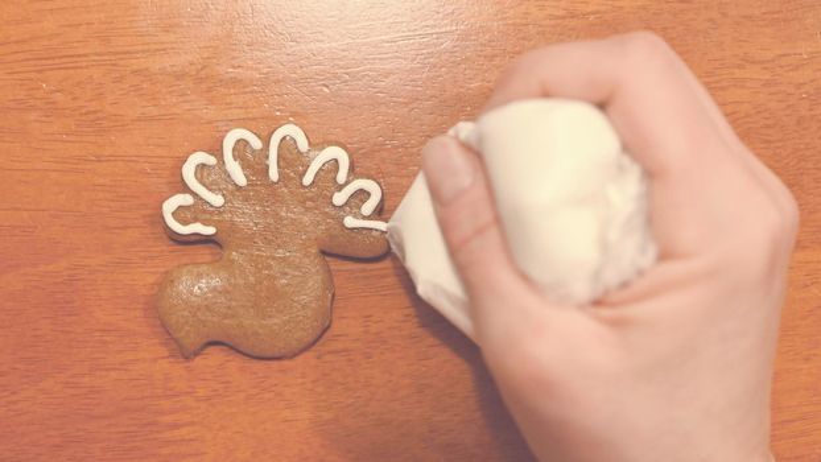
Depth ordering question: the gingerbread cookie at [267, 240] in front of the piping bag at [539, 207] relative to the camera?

no

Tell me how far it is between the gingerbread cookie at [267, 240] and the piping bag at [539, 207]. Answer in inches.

approx. 5.8 in

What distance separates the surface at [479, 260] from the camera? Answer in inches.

approx. 14.2 in

